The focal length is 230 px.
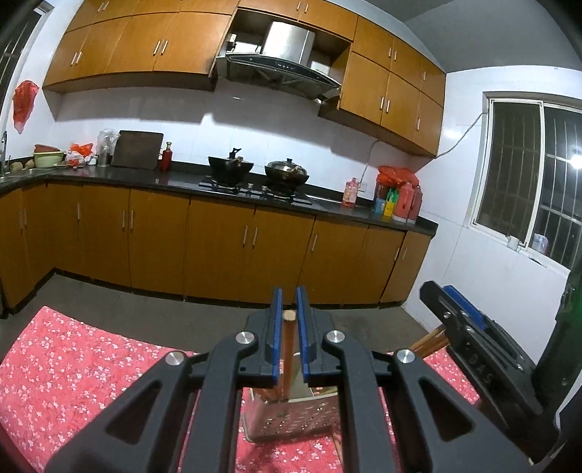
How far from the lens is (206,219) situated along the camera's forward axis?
4.048ft

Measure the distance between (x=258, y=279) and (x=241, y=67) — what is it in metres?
1.442

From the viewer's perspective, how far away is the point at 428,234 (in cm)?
174.2

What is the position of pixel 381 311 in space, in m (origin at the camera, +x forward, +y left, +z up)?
(1.847, -0.805, -0.663)

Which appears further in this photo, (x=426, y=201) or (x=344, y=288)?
(x=426, y=201)

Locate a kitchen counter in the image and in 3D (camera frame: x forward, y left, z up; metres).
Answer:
(249,203), at (1.277, 0.234, 0.190)

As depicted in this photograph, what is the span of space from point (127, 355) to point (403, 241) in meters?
1.844

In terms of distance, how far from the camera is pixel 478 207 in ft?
4.618

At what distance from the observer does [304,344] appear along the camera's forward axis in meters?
0.078

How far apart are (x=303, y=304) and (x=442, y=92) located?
2557 mm

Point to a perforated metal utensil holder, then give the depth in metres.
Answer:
(290, 422), 0.210 metres

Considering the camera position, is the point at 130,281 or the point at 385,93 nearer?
the point at 130,281

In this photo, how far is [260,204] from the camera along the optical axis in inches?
51.17

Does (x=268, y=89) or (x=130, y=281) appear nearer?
(x=130, y=281)

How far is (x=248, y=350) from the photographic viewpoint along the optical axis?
72 millimetres

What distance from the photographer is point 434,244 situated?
1.751 metres

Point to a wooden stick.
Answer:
(288, 347)

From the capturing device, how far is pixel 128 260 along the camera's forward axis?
117.1 centimetres

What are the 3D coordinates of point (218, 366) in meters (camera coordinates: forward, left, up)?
(0.062, 0.023, -0.042)

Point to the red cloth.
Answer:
(86, 370)

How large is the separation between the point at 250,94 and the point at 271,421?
6.343 ft
